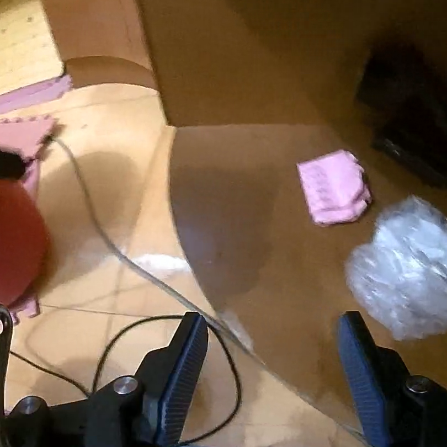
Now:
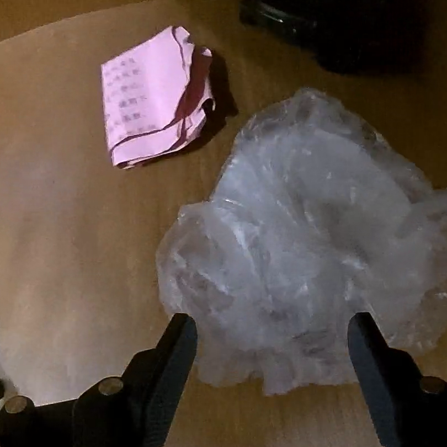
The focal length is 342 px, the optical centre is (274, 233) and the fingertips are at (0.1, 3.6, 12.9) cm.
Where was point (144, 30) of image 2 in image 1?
[314, 144]
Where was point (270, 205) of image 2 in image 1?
[401, 249]
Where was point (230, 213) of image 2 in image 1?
[384, 250]
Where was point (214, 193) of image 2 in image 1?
[374, 242]
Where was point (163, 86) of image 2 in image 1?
[341, 185]
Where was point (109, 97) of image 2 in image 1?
[309, 186]
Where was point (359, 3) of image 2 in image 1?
[441, 146]
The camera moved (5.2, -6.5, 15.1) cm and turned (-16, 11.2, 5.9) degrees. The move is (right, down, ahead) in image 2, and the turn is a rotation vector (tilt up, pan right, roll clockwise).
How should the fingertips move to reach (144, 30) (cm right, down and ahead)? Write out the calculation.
In image 1: (314, 144)
Lens distortion: too large to triangulate
Depth by eye: about 20.0 cm
Right of the camera: about -9.3 cm
Down from the camera: about -14.6 cm
From the fingertips = (right, down, depth) - fingertips = (-9.3, -14.6, 20.0) - (0.1, 3.6, 12.9) = (-9.4, -18.2, 7.1) cm
Is that point where the fingertips would close? no
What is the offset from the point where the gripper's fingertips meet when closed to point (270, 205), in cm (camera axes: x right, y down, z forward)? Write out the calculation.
In image 1: (401, 249)
Lens distortion: small
Without the rotation = (401, 249) rotated by (16, -11.2, -5.9) degrees = (328, 144)
Disparity in y = 144 - 205 = -61 px
Pixels from centre = 144 - 233 = -89 px
Depth = (focal length * move down - pixels from centre * move ahead) / disparity = (342 * (-6.5) - (-89) * 15.1) / (-61) = (-2223 - (-1343.9)) / (-61) = -879.1 / (-61) = 14.4 cm
Right of the camera = (x - centre x) * depth / focal length = (270 - 274) * 14.4 / 342 = -0.2 cm
Down from the camera = (y - centre y) * depth / focal length = (205 - 233) * 14.4 / 342 = -1.2 cm
From the fingertips = (right, down, depth) - fingertips = (-0.2, -1.2, 14.4) - (0.1, 3.6, 12.9) = (-0.3, -4.8, 1.5) cm
Is that point where the fingertips would close? no
